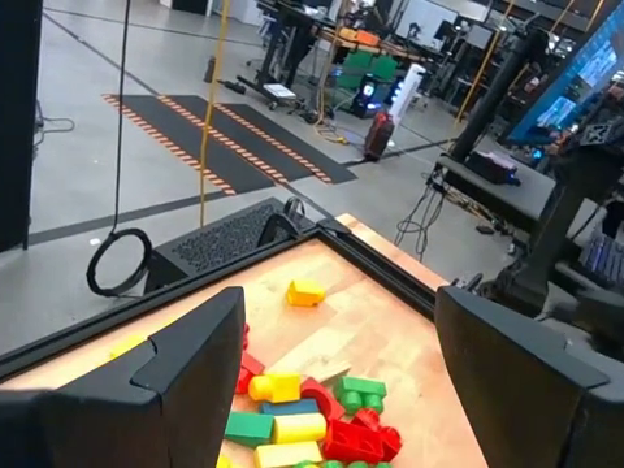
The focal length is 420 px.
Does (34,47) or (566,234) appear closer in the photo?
(566,234)

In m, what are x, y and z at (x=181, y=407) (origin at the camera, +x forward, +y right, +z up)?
(0.069, -0.022, -0.029)

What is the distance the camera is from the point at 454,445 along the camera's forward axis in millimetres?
567

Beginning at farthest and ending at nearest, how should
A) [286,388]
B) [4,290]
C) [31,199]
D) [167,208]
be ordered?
1. [167,208]
2. [31,199]
3. [4,290]
4. [286,388]

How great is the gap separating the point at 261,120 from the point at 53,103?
1732 mm

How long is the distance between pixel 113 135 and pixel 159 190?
649 mm

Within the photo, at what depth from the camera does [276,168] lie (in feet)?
10.339

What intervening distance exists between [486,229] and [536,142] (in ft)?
8.209

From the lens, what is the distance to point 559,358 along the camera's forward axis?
0.068 meters

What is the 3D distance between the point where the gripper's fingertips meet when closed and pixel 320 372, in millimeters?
505

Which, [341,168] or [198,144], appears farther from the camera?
[341,168]

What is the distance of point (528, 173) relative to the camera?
1484mm

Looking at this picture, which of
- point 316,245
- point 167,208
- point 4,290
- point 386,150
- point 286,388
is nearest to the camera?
point 286,388

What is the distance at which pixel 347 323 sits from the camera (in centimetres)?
69.7

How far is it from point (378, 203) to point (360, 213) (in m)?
0.341

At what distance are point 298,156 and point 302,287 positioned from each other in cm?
291.6

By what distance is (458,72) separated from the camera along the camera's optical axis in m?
4.550

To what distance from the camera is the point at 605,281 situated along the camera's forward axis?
1118 millimetres

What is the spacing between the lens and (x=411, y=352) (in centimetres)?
69.5

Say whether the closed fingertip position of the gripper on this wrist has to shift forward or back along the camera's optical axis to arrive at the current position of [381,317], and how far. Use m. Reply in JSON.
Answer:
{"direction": "forward", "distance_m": 0.633}

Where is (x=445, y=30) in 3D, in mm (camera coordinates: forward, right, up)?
(4425, 1383, 2117)

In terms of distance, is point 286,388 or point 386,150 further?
point 386,150

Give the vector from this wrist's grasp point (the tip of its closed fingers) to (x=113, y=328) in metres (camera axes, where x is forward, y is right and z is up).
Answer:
(0.391, -0.247, -0.094)

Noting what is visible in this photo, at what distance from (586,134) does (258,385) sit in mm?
619

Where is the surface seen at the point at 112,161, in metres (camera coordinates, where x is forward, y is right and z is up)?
(2.356, -1.136, 0.411)

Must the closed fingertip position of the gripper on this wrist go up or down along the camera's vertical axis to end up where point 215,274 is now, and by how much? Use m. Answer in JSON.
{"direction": "down", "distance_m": 0.043}

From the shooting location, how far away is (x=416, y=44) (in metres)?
4.476
